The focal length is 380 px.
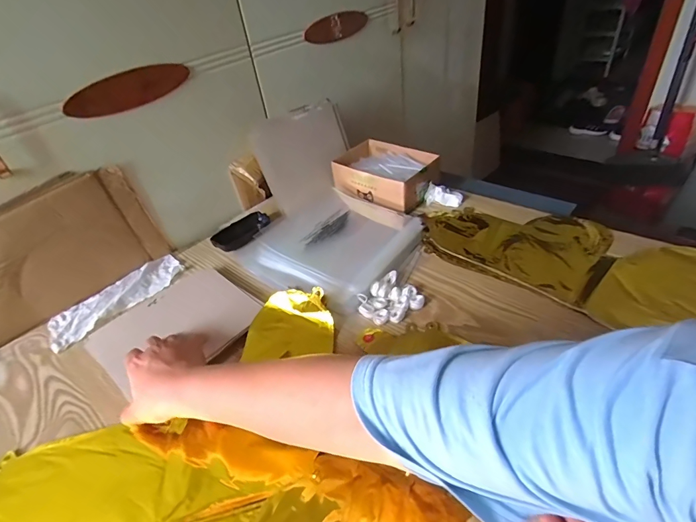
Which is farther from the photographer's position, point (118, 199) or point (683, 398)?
point (118, 199)

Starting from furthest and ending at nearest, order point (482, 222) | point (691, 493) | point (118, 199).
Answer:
point (482, 222) → point (118, 199) → point (691, 493)

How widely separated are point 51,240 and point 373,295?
48.0 cm

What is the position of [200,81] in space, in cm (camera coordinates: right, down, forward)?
(-26.2, -32.0, 68.0)

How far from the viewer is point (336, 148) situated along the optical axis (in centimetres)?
80.1

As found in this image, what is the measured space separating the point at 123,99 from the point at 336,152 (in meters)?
0.39

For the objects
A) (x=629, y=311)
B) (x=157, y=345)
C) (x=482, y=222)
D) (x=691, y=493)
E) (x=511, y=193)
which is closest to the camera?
(x=691, y=493)

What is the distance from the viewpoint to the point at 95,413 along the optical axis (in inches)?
18.30

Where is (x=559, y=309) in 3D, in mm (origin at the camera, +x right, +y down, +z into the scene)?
(282, 63, 512)

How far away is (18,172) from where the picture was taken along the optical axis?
500 mm

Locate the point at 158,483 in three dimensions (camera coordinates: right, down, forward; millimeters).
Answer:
(-188, 221, 387)

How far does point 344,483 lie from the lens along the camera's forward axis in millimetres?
363

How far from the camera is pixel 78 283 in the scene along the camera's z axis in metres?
0.61

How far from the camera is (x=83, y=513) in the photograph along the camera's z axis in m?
0.37

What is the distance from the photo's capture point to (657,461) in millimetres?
175

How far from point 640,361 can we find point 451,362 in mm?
106

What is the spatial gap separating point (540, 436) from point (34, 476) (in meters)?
0.49

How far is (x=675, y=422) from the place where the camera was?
17.4 centimetres

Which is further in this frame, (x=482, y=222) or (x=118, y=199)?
(x=482, y=222)

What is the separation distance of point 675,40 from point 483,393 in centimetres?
259.5

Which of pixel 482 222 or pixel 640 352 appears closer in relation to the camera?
pixel 640 352

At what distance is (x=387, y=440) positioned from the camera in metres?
0.27

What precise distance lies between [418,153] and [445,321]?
1.287ft
